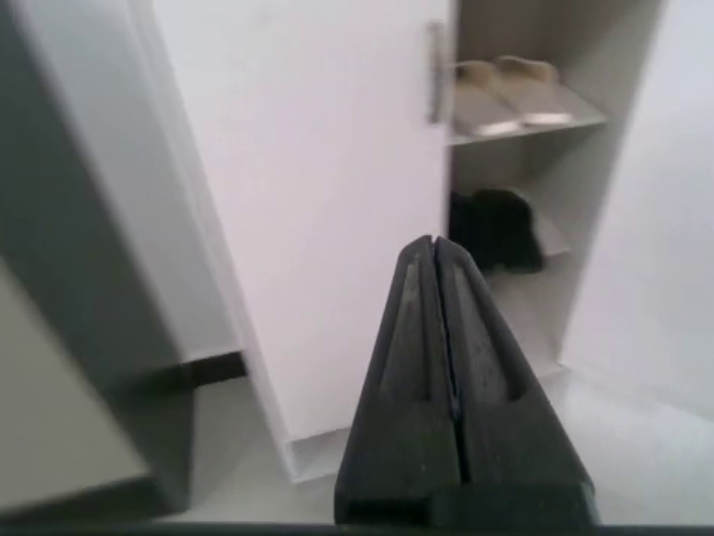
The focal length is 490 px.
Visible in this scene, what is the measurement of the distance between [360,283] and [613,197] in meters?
0.254

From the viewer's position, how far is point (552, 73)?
51.4 cm

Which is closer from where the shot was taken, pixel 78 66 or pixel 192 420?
pixel 78 66

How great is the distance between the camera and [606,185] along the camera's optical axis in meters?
0.449

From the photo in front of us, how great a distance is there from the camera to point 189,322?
2.275 feet

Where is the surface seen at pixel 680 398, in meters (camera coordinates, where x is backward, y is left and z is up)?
(-0.530, -0.373, -0.150)

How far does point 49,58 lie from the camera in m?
0.478

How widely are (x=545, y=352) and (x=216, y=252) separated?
1.405 feet

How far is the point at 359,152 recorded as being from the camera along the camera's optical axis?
0.366 m

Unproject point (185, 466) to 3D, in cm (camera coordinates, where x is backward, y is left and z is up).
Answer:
(-64.0, 21.9, -25.5)

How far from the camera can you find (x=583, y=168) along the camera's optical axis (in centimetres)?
48.8

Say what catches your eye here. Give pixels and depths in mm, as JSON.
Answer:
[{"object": "closed door", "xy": [323, 194], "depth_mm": 382}, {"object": "white slippers", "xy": [515, 94], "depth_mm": 468}]

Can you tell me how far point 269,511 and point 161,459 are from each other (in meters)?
0.146

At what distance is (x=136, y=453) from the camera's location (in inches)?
20.46

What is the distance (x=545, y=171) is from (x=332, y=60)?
1.133 ft

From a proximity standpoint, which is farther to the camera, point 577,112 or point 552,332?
point 552,332

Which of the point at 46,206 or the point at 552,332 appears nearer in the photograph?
the point at 46,206

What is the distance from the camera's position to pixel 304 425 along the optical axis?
0.556 m
